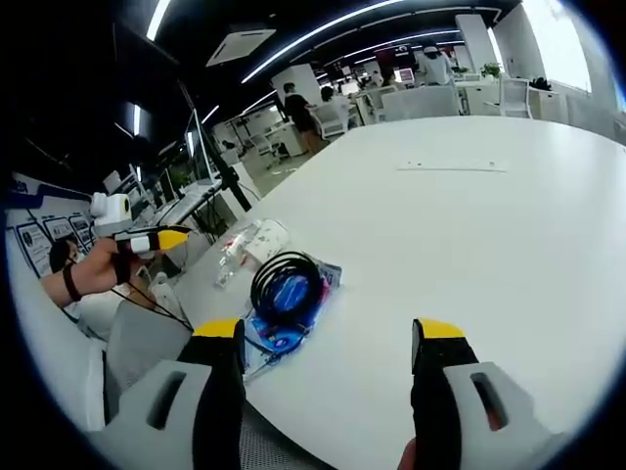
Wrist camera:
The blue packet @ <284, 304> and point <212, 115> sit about 5.83 m from each other.
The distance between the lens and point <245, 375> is 0.20 m.
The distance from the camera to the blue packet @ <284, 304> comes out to 0.27 m.
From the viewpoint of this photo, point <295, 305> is 0.25 m away.
